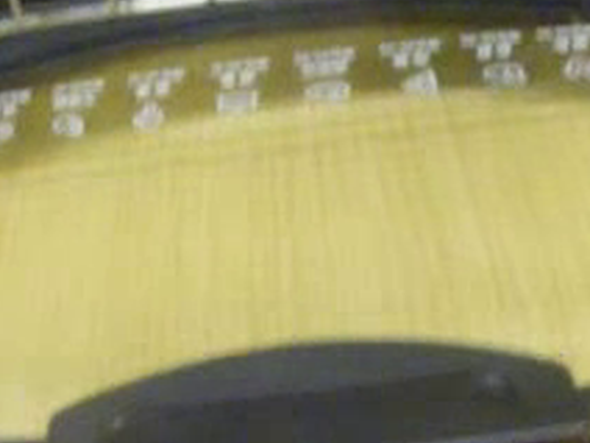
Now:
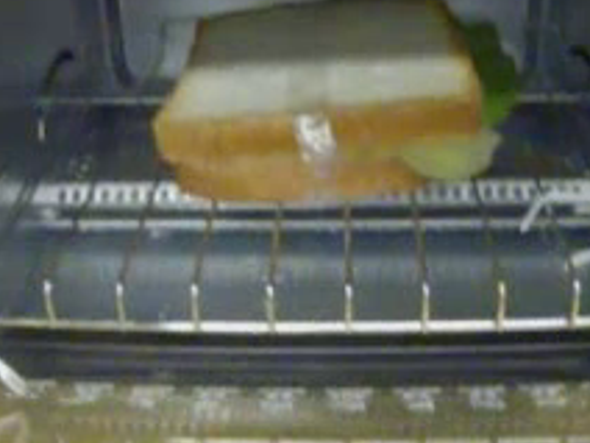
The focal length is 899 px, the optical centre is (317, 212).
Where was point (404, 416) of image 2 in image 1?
[396, 83]
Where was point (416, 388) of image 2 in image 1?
[408, 43]
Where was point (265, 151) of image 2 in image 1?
out of view
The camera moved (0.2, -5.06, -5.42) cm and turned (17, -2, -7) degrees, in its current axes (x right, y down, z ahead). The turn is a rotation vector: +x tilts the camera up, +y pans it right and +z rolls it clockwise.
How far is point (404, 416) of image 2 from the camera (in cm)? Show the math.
Match in image 1: (396, 83)
Lens distortion: too large to triangulate
Depth ≈ 30.1 cm
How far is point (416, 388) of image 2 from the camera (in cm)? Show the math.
Match in image 1: (408, 43)
Lens distortion: too large to triangulate
Depth ≈ 30.6 cm
